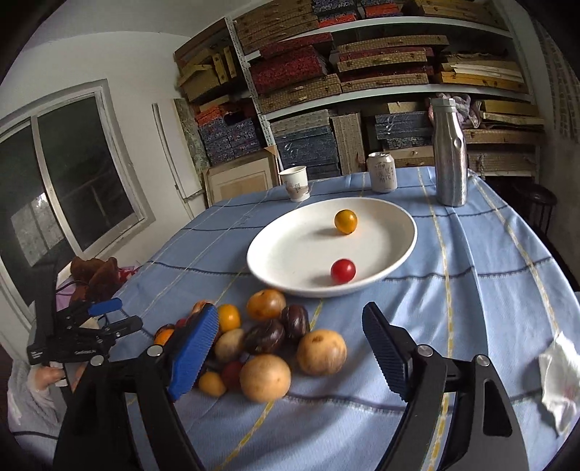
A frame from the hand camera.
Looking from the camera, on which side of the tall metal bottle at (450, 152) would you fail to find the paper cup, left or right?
Right.
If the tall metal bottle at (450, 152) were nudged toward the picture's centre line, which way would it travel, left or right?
Left.
